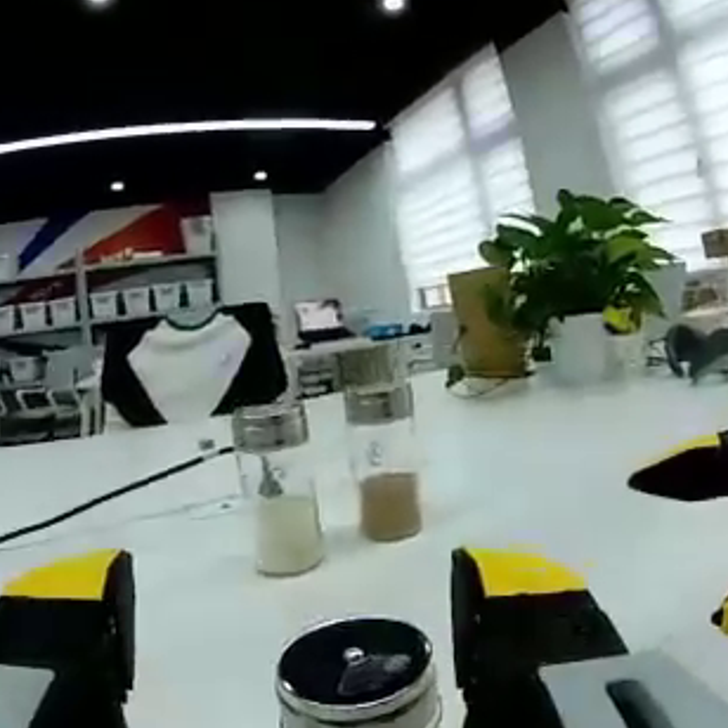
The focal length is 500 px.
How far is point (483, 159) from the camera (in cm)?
318.4
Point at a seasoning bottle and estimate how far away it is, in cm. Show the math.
Location: (273, 429)
Edges: (246, 494), (312, 484)
Size in the image = sqrt((312 - 246)^2 + (494 - 484)^2) = 67 px
True size ≈ 4.6 cm
Depth = focal length * true size / size in the image = 500 * 4.6 / 67 = 34.3 cm
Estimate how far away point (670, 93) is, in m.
1.71
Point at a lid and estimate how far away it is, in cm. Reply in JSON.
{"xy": [358, 670], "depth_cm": 10.6}
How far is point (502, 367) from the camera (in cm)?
101.3
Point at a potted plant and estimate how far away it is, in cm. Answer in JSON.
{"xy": [577, 263], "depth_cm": 76.9}
